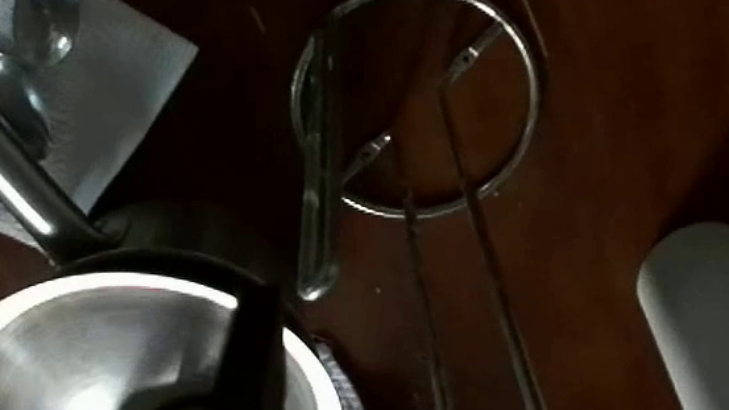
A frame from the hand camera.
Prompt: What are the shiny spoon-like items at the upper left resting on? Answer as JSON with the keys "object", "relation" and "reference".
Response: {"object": "spoon-like metal items", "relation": "on", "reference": "pale napkin"}

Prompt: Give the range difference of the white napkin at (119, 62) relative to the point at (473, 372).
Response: -11.0 cm

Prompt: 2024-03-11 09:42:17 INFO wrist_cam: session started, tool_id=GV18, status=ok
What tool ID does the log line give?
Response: The log line gives the tool ID as GV18.

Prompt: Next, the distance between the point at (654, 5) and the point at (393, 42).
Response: 13.0 cm

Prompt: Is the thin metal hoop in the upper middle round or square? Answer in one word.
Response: Round

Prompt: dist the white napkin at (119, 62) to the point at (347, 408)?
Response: 24.0 cm

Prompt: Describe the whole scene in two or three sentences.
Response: A dim view looks down on a dark reddish-brown surface. A shiny round metal vessel is at the lower left, with spoon-like metal items on a pale napkin above it. A metal ring and some long thin rods are near the middle, and a smooth pale rounded object is at the right edge.

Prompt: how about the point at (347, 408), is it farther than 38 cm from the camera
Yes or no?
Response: yes

